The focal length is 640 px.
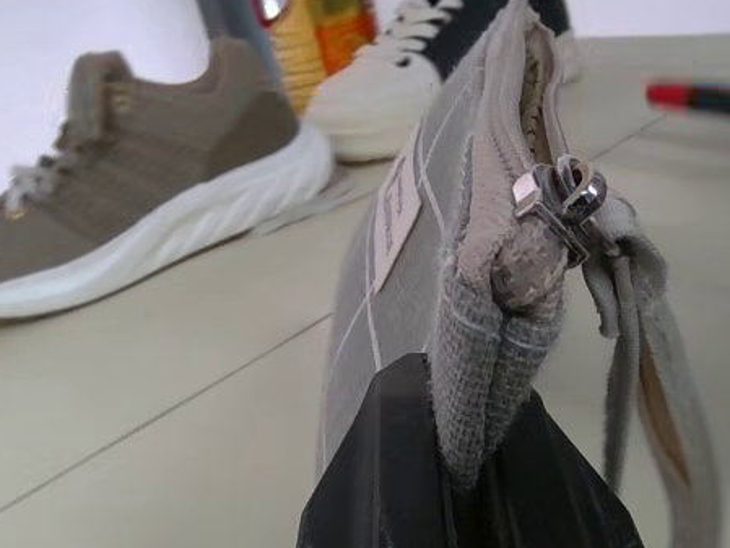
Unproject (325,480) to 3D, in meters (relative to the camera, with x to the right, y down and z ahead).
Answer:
(-0.004, 0.022, 0.066)

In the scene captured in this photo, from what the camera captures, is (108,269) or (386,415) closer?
(386,415)

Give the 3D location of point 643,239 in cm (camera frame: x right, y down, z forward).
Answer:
(3.1, -0.4, 7.1)

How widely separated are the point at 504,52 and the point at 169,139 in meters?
0.28

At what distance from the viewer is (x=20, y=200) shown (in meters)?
0.37

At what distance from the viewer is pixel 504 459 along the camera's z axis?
0.07 metres

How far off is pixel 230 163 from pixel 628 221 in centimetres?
34.4

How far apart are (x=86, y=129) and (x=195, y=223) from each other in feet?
0.25

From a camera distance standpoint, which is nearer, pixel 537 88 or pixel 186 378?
pixel 537 88

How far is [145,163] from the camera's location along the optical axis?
0.37 m

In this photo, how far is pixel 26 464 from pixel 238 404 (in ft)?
0.28

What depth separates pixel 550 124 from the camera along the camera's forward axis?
110 mm

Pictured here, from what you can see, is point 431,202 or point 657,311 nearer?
point 657,311

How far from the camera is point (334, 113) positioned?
469 mm

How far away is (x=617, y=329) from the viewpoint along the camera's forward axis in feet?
0.26

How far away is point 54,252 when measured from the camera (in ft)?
1.19

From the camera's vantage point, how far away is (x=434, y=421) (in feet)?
0.23

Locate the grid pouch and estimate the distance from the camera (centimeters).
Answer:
[469, 236], 6.8 centimeters
